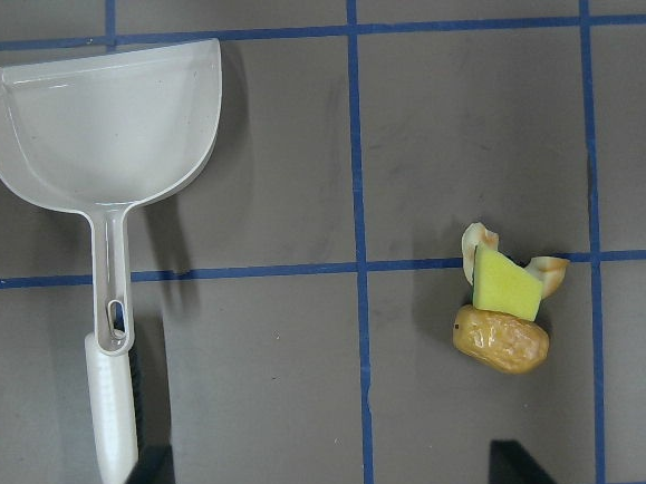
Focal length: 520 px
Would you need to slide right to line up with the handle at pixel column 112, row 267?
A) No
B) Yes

A) No

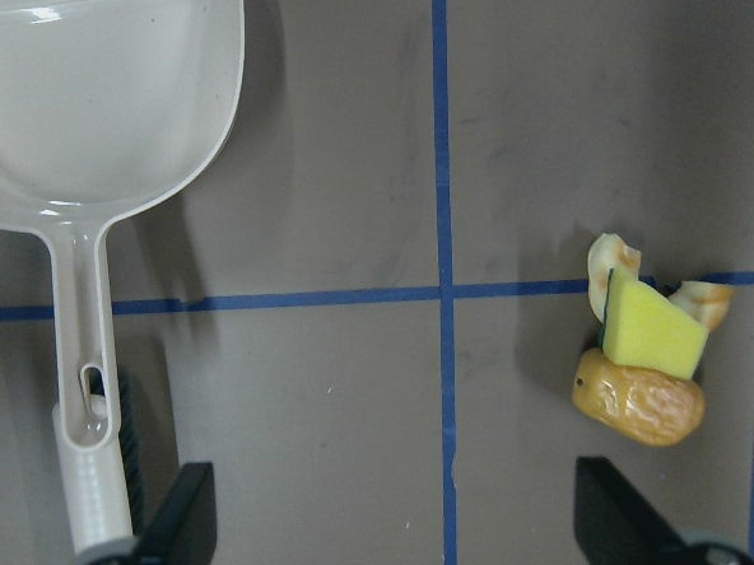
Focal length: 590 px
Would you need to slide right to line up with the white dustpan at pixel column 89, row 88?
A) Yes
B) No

B) No

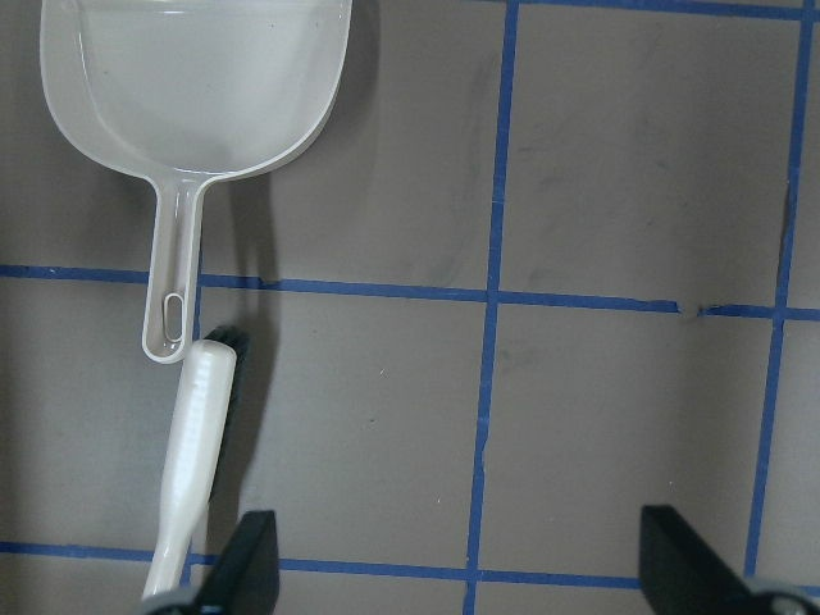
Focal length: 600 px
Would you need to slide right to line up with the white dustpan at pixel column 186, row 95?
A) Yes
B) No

B) No

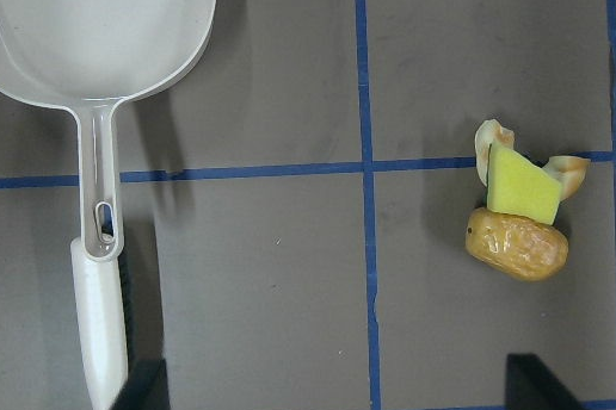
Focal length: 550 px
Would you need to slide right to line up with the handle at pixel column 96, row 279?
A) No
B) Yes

A) No

